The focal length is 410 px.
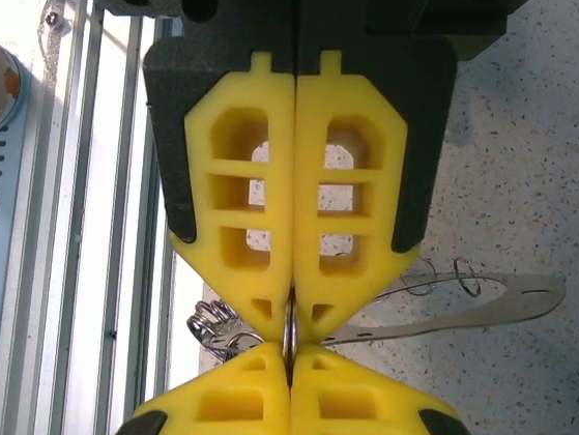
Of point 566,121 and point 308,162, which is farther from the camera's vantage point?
point 566,121

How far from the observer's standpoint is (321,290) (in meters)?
0.09

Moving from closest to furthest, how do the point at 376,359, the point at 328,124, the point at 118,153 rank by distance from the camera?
the point at 328,124, the point at 376,359, the point at 118,153

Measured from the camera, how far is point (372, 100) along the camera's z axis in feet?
0.23

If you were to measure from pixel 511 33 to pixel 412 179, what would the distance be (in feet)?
0.86

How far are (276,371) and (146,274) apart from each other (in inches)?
8.37

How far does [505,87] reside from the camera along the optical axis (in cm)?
26.7

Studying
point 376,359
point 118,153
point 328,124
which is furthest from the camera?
point 118,153

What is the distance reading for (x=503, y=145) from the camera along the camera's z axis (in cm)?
26.1

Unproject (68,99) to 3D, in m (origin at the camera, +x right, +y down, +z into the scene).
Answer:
(-0.156, -0.083, 0.283)

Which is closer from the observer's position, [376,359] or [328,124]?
[328,124]

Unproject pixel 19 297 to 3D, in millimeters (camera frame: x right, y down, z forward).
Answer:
(-179, 53, 265)

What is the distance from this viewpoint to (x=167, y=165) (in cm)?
7.8

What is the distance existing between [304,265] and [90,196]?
0.24m

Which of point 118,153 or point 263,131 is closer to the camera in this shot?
point 263,131

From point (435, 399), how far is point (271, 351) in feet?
0.11

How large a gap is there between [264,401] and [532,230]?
0.799ft

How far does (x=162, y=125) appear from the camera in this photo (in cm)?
7.4

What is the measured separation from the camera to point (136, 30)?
0.949ft

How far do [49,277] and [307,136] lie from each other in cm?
25.8

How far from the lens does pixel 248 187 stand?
8.9cm

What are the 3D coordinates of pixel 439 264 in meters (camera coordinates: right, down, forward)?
(0.093, 0.029, 0.253)

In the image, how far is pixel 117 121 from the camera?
0.28 m
